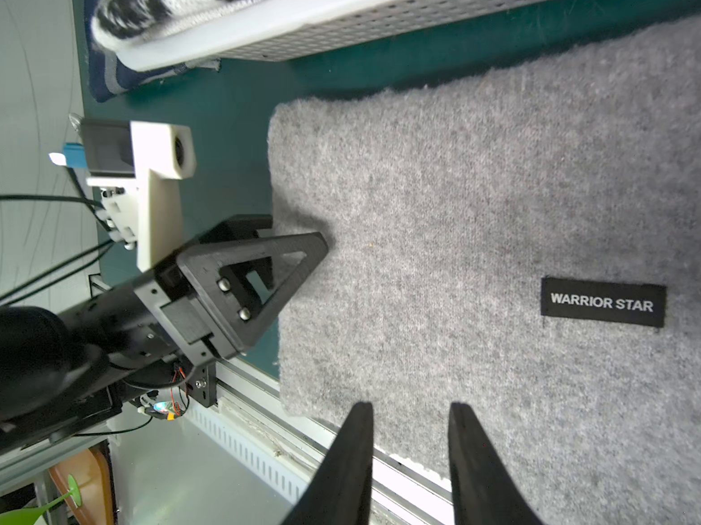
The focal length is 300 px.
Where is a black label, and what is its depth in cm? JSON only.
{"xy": [588, 300], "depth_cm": 15.6}
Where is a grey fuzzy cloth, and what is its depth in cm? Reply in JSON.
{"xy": [630, 160], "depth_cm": 14.5}
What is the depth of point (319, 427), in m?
0.299
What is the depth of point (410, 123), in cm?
18.8
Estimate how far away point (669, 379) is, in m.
0.144
